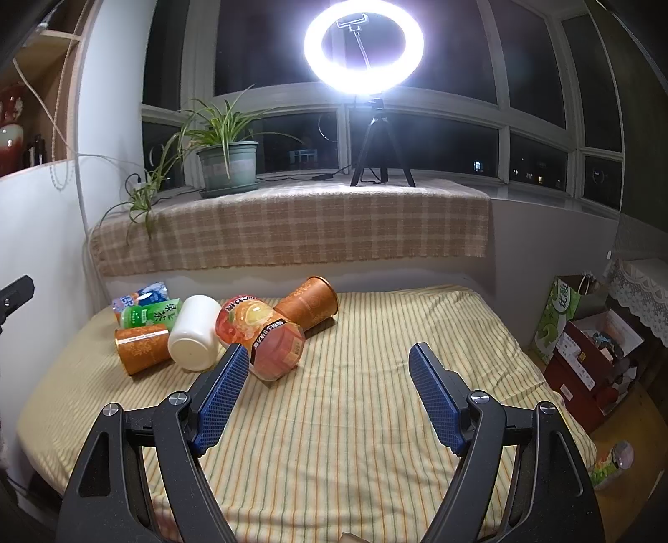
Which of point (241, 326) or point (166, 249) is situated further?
point (166, 249)

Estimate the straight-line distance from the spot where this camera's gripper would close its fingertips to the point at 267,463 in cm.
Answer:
16.4

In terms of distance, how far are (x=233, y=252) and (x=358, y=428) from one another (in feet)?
1.241

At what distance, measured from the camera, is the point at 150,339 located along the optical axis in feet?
0.941

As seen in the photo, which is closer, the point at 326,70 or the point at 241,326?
the point at 241,326

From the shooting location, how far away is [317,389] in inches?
11.15

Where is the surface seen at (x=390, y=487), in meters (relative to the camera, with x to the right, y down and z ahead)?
(0.053, 0.183, 0.165)

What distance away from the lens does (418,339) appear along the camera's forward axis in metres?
0.346

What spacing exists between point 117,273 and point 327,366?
562mm

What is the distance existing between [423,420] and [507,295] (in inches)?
18.54

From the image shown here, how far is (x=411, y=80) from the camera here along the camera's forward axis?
938 millimetres

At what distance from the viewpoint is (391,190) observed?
17.09 inches

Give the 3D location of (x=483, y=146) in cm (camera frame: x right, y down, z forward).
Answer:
(82.4, -70.4, 106.4)

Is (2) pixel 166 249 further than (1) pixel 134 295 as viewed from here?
Yes

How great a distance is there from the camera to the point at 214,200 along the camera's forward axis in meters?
0.437

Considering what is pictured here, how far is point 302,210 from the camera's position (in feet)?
1.430

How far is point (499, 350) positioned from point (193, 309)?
0.443 metres

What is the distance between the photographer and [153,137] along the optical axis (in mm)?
716

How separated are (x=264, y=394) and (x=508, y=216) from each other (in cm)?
55.7

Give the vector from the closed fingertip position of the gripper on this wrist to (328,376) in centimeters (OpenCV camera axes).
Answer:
(-0.3, 8.5, 17.3)

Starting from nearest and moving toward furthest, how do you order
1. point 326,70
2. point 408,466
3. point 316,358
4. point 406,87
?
point 408,466 → point 316,358 → point 326,70 → point 406,87

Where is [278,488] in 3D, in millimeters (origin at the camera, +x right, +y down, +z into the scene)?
(-45, 186, 167)

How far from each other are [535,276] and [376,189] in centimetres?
47.8

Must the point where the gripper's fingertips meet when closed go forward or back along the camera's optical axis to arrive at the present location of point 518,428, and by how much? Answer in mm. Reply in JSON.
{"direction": "back", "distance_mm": 75}

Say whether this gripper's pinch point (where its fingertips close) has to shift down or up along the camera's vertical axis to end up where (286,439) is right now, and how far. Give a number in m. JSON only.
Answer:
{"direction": "down", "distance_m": 0.126}

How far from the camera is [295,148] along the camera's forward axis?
1.104 m

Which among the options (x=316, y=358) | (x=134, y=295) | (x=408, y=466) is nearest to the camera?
(x=408, y=466)
